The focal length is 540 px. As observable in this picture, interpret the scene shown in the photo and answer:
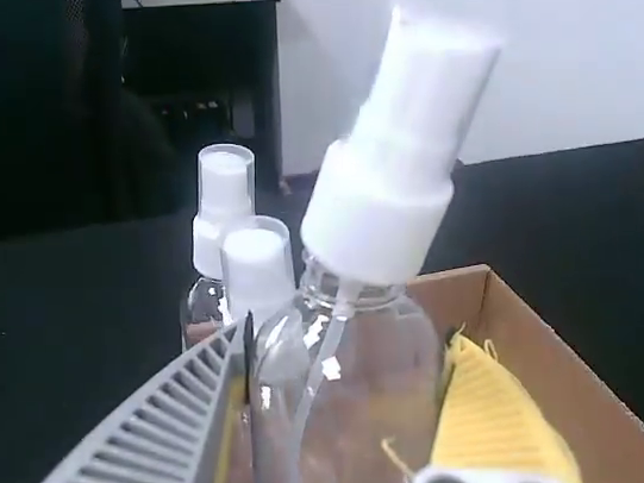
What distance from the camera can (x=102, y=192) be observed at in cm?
66.4

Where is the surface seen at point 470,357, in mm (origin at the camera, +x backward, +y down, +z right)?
(-117, 25, 32)

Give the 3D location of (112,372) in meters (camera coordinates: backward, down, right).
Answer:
(-0.304, 0.074, -0.118)

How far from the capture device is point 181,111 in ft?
4.906

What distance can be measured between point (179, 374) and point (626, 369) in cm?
29.3

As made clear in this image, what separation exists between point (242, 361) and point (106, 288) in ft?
0.939

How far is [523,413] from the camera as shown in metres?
0.098

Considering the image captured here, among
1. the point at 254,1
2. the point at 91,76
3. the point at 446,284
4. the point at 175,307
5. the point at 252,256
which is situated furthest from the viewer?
the point at 254,1

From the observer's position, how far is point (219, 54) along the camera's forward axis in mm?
1442

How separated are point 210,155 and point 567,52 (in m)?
0.803

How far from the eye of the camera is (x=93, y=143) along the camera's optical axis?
630 millimetres

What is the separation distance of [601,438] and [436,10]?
1057 millimetres

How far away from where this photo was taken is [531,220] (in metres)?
0.451

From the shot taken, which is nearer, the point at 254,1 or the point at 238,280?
the point at 238,280

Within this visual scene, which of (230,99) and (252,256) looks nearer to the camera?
(252,256)

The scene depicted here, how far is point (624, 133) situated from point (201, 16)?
3.438ft

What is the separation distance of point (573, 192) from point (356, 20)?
1.087 metres

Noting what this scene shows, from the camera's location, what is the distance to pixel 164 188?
2.632 feet

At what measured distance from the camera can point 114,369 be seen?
0.307 meters

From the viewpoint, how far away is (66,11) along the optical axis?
55.5cm

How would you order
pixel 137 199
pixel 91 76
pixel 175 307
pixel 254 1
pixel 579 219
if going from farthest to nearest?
pixel 254 1 > pixel 137 199 > pixel 91 76 > pixel 579 219 > pixel 175 307

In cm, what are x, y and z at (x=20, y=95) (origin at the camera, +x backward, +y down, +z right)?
(-57.4, -15.5, -32.0)
